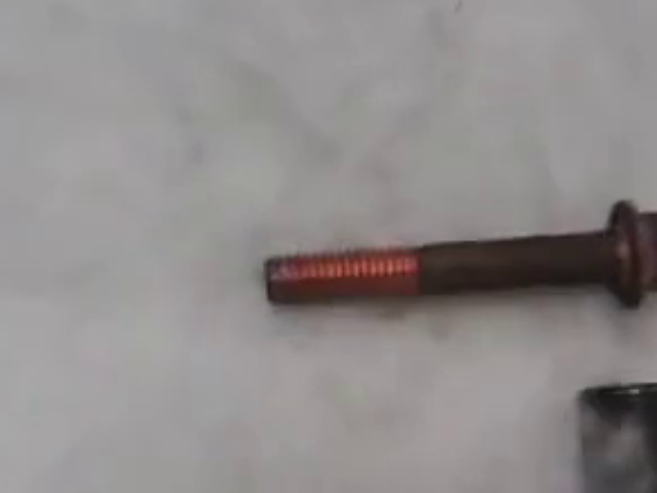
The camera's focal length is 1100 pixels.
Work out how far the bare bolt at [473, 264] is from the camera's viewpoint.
around 0.195 m
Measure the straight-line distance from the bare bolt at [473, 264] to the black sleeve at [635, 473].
around 0.047 m
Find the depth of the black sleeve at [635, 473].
around 0.191 m
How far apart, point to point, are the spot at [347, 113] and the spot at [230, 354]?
around 0.050 m
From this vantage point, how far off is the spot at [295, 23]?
around 0.208 m
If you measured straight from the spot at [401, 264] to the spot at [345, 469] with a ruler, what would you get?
around 0.038 m
